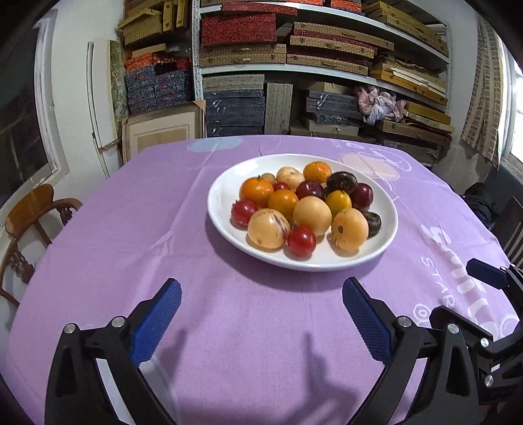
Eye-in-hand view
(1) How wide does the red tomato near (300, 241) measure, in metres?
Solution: That'd be about 0.030 m.
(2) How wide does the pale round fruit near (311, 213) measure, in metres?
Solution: That'd be about 0.043 m.
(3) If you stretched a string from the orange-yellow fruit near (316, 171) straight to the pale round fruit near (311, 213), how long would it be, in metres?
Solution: 0.114 m
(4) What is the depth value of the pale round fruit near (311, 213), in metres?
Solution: About 0.208 m.
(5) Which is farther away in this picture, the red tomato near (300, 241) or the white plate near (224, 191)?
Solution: The white plate.
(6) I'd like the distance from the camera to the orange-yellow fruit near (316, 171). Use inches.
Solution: 11.6 in from the camera.
